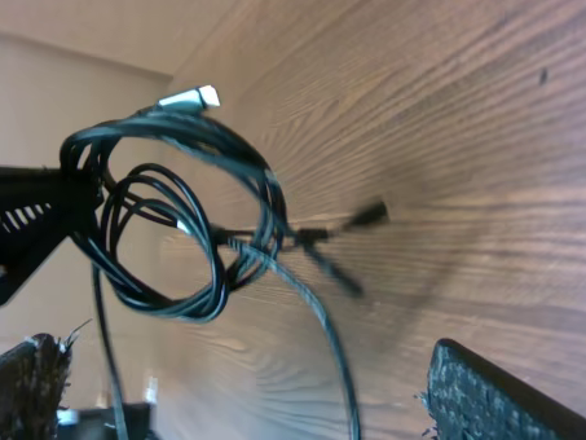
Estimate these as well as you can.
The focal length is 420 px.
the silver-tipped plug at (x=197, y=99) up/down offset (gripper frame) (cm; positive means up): 3.7
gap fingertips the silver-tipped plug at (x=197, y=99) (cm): 12.5
